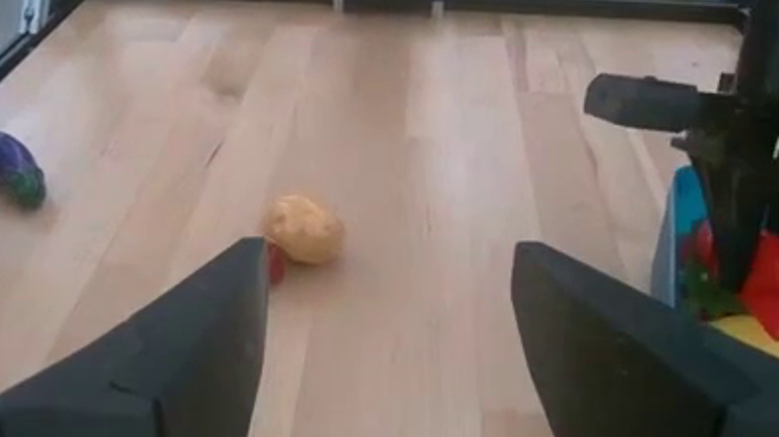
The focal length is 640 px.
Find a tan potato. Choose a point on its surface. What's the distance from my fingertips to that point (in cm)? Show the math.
Where the fingertips would meet: at (386, 286), depth ~ 10.9 cm
Tan potato: at (301, 223), depth ~ 38.9 cm
Ahead = object depth - fingertip depth = 38.9 - 10.9 = 28.0 cm
Right of the fingertips ~ -2.5 cm
Down from the fingertips ~ 0.9 cm
Distance = sqrt(ahead**2 + right**2 + down**2) = sqrt(28.0**2 + (-2.5)**2 + 0.9**2) = 28.1 cm
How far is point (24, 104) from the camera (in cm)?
56.5
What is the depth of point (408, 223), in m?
0.436
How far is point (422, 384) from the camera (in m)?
0.338
